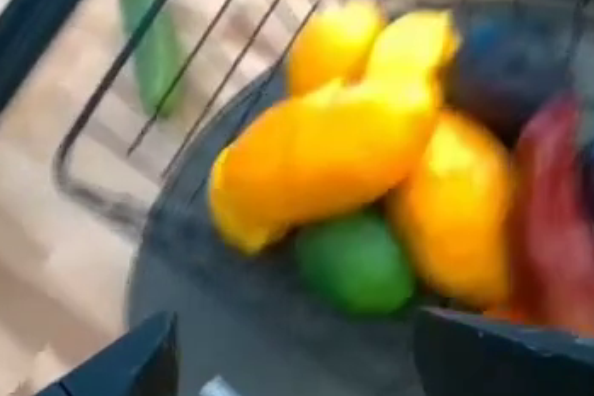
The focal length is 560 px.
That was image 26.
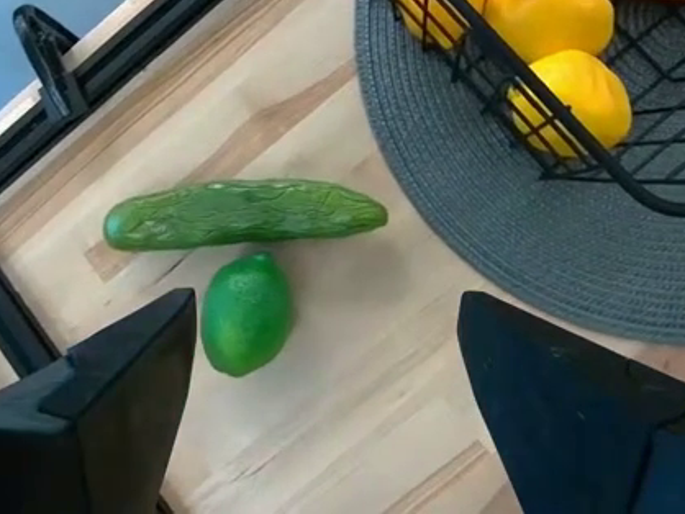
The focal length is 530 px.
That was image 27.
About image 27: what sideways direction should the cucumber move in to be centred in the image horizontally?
Right
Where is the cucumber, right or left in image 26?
Left
